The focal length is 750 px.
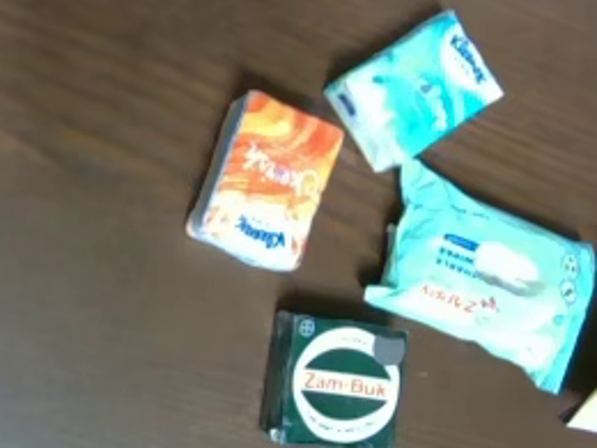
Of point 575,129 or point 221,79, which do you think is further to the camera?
point 575,129

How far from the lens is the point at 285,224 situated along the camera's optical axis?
36.0 centimetres

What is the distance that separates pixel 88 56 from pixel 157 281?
0.11 meters

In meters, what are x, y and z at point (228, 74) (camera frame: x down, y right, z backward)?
(-0.075, -0.037, -0.380)

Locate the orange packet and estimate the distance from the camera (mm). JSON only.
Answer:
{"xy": [267, 178], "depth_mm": 355}

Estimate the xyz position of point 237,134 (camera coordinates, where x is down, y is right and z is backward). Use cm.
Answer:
(-4.2, -3.0, -35.2)

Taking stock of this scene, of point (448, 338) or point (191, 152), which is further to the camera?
point (448, 338)

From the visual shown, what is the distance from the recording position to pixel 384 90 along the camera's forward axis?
1.259 feet

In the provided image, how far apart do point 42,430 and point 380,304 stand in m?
0.18

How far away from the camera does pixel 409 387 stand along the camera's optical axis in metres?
0.41

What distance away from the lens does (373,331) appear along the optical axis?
377 mm

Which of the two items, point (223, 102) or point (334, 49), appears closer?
point (223, 102)

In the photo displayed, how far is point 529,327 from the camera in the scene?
1.329 ft

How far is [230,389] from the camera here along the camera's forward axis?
0.37 m

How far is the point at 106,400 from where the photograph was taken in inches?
13.61

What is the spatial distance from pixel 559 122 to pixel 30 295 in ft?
1.02

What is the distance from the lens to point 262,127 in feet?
1.17

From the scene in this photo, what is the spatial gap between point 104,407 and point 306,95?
189 millimetres
